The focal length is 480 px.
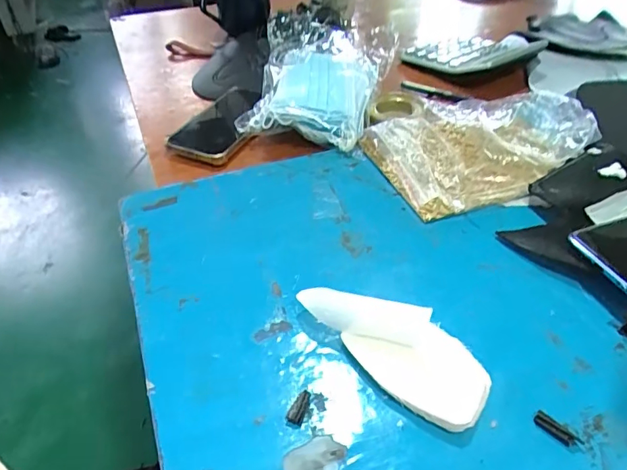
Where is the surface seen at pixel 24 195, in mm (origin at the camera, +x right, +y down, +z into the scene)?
(-1164, -158, 1935)

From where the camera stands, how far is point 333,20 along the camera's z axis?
69.4 cm

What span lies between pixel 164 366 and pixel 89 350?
3.947 feet

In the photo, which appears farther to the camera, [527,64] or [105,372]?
[105,372]

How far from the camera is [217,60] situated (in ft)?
2.714

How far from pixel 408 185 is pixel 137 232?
0.855ft

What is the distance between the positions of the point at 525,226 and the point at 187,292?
0.294m

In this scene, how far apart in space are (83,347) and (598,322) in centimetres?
137.7

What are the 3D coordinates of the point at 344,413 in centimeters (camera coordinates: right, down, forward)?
(1.9, 11.1, 29.8)

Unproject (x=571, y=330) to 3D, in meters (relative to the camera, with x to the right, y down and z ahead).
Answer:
(0.183, 0.068, 0.341)

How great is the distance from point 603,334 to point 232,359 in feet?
0.858

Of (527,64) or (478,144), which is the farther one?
(527,64)

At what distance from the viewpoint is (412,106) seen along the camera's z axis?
1.883ft

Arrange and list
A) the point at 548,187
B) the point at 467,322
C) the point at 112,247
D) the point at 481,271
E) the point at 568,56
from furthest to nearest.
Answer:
1. the point at 112,247
2. the point at 568,56
3. the point at 548,187
4. the point at 481,271
5. the point at 467,322

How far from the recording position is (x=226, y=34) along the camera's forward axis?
38.70 inches

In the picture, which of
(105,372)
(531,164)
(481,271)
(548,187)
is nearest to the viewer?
(481,271)

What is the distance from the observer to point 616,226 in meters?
0.384

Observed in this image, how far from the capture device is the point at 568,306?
35.8cm

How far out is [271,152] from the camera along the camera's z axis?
56.7cm

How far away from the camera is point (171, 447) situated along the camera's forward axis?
283 mm

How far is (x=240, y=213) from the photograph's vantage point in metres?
0.450

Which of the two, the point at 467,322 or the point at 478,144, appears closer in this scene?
the point at 467,322
